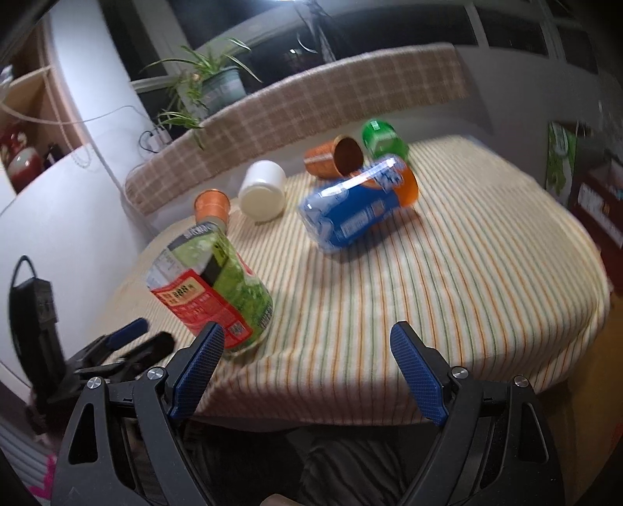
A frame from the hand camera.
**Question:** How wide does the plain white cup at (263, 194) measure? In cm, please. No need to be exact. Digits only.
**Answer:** 7

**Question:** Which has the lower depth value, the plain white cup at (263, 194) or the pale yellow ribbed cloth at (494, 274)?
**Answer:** pale yellow ribbed cloth

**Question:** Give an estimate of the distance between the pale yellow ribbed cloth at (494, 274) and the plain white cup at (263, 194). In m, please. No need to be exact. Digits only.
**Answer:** 0.30

